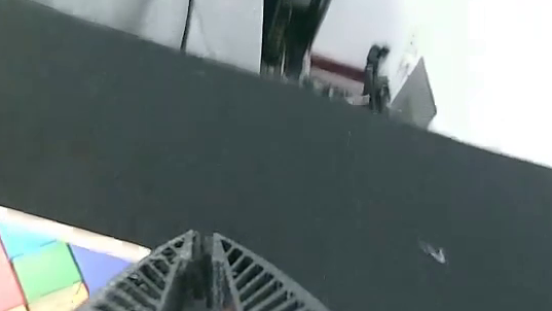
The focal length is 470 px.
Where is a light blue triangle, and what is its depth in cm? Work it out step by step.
Position in the image: (19, 240)
Endpoints: (17, 255), (26, 229)
Size in pixels = √((26 − 17)² + (255 − 229)²) = 28 px
Physical size ≈ 1.9 cm
Depth = focal length × physical size ÷ size in pixels = 470 × 1.9 ÷ 28 = 31.9 cm
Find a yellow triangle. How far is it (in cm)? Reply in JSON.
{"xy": [56, 305], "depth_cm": 29.0}
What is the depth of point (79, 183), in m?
0.356
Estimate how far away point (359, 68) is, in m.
1.940
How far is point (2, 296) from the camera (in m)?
0.288
